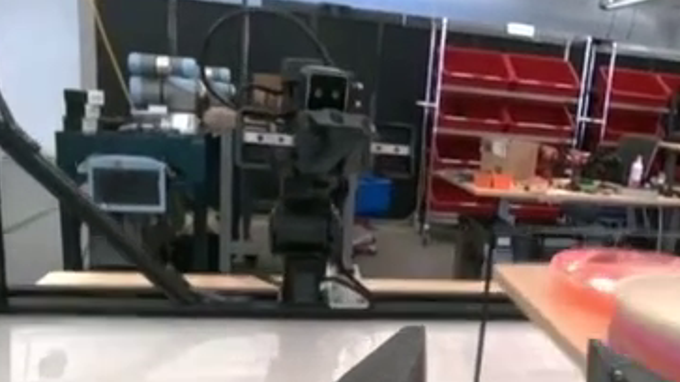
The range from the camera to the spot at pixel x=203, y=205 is 2.77 m.
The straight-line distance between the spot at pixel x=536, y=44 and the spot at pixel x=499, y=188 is 1.78 m.
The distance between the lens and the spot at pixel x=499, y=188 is 2.97 m.
